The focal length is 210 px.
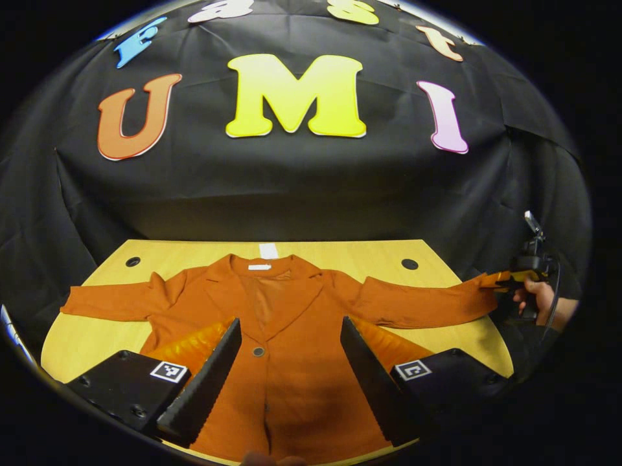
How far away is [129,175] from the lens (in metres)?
0.407

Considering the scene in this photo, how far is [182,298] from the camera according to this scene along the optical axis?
1.230ft

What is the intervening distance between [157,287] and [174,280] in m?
0.053

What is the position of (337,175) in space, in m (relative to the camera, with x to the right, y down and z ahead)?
(0.067, -0.165, 0.500)

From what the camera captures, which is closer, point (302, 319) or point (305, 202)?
point (302, 319)

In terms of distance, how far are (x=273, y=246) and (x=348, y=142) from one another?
396mm

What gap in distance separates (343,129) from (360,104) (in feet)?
0.311

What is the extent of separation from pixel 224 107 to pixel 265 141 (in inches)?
6.00

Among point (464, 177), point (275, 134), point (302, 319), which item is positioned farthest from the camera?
point (464, 177)

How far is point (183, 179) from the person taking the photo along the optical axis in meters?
0.457

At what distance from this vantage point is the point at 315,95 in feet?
1.313

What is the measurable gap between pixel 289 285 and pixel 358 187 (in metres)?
0.331

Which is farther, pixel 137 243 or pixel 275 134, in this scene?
pixel 137 243

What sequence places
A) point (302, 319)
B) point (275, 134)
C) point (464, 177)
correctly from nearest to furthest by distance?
1. point (302, 319)
2. point (275, 134)
3. point (464, 177)

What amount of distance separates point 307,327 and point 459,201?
0.675 m

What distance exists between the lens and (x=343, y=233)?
2.043 ft

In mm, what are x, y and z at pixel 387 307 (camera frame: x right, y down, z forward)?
(160, 172, 384)

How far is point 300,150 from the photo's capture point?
1.521ft

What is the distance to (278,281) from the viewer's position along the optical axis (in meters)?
0.467

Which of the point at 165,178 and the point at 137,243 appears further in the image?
the point at 137,243

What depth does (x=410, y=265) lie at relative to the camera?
554mm

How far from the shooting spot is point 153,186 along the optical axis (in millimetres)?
447

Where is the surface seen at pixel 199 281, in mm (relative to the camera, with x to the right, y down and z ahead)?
(-269, 133, 437)
